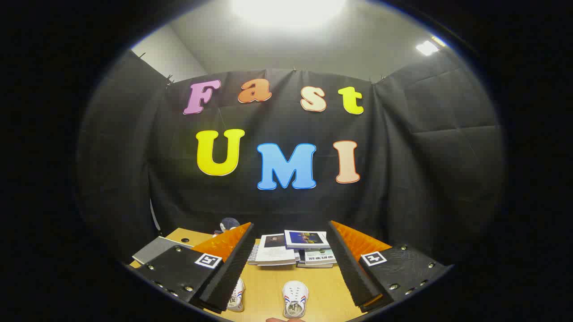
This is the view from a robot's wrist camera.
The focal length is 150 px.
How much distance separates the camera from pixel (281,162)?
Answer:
84.5cm.
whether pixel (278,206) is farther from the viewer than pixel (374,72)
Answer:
No.
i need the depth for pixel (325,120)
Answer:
89.0cm.
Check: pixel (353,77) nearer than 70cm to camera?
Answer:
No.
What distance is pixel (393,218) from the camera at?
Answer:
77.2cm.
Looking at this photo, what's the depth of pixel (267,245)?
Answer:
56.3cm.
